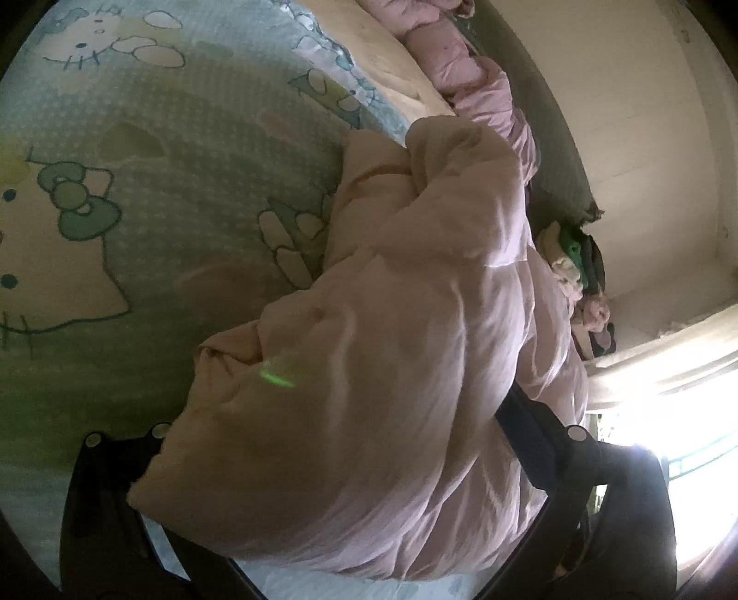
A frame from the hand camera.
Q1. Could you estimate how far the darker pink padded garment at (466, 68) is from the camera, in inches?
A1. 29.5 in.

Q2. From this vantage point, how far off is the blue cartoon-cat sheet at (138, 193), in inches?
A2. The camera is 2.8 in from the blue cartoon-cat sheet at (138, 193).

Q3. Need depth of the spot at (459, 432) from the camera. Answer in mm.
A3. It's roughly 76 mm from the lens.

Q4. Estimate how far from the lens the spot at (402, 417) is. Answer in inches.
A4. Its depth is about 2.6 in.

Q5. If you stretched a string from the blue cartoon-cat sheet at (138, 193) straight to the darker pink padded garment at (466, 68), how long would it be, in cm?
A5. I'd say 113.7 cm.

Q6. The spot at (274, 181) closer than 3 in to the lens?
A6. Nope.

